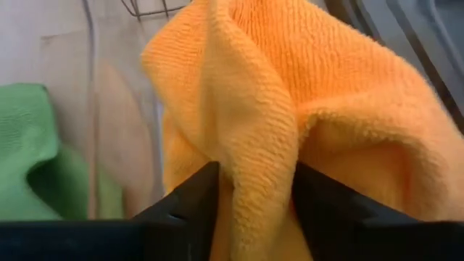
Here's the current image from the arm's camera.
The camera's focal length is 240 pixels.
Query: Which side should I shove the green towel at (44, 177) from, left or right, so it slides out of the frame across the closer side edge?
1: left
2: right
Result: 2
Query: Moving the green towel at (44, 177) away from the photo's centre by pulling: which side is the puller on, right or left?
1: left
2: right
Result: 1
